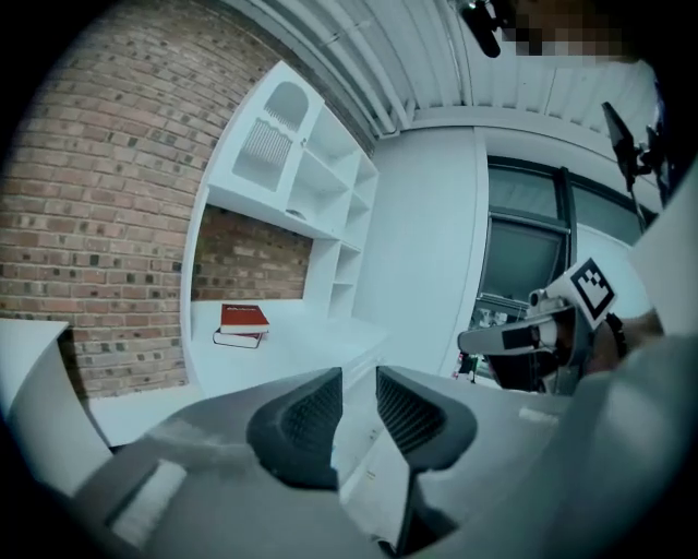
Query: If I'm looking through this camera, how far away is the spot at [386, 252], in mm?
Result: around 1386 mm
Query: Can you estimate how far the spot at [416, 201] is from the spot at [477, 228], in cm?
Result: around 54.5 cm
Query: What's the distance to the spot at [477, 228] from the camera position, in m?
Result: around 1.039 m
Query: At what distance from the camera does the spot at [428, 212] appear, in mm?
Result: around 1227 mm
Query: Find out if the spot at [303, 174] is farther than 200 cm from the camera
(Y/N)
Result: N
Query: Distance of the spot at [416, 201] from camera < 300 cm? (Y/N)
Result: Y
